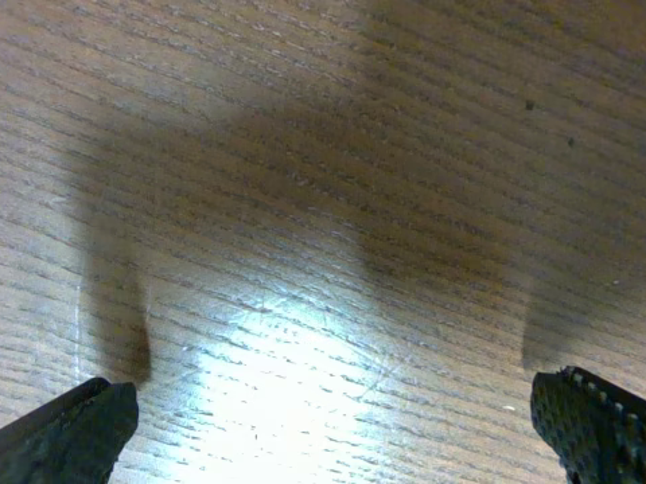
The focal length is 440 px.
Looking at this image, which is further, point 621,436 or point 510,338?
point 510,338

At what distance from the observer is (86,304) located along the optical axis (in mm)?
97

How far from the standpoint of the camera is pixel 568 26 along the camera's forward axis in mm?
83

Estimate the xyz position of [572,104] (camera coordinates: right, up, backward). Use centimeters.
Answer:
(5.1, 2.8, -8.7)

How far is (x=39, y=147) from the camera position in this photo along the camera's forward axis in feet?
0.284

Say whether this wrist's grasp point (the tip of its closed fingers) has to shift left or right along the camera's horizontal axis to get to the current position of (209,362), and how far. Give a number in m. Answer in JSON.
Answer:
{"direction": "left", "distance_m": 0.028}

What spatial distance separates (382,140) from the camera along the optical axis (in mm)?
88

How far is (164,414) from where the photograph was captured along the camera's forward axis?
0.345 feet

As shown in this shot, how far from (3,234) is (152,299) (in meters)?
0.033

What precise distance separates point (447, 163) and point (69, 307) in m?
0.087

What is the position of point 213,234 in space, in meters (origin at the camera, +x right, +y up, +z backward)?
(-0.023, 0.002, -0.093)

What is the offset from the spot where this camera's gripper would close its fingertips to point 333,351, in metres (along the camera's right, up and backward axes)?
(0.001, 0.008, -0.006)

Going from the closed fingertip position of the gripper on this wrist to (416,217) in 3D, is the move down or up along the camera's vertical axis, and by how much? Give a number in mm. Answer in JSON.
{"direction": "up", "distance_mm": 39}

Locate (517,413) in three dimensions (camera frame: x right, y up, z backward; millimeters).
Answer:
(49, -43, -108)

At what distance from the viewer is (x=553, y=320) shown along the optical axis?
101 millimetres

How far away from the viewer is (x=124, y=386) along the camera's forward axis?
99 millimetres

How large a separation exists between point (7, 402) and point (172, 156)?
72mm

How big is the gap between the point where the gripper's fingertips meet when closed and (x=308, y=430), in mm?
19

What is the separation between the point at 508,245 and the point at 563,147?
0.076 feet

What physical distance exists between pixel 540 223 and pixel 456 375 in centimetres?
4.1

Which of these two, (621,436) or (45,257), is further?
(45,257)

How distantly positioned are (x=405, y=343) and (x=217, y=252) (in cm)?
4.8

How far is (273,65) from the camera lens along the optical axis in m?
0.084

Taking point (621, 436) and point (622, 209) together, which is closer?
point (621, 436)

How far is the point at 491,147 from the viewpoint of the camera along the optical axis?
89 millimetres
